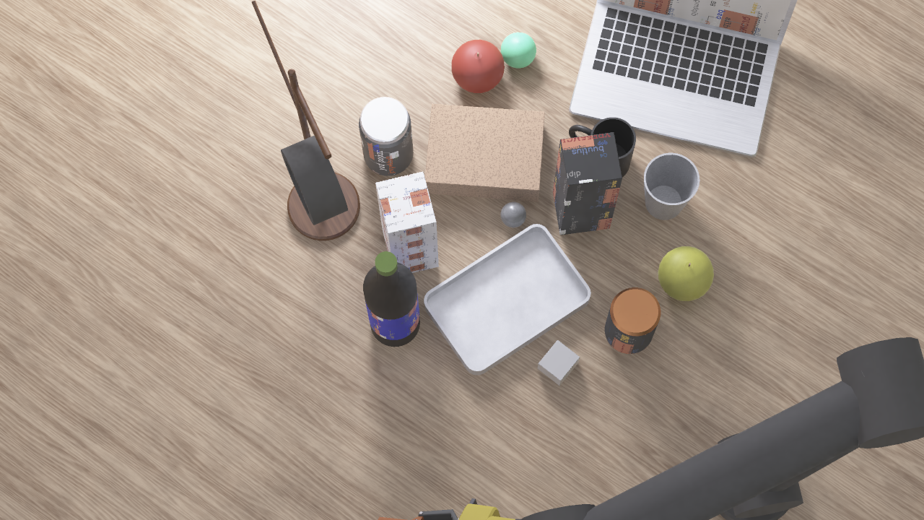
estimated 3D distance, the roll of tape at pixel x=314, y=180 to the jar at pixel x=386, y=136	0.38 meters
the roll of tape end-to-end length	0.10 meters
width across the can	0.07 meters
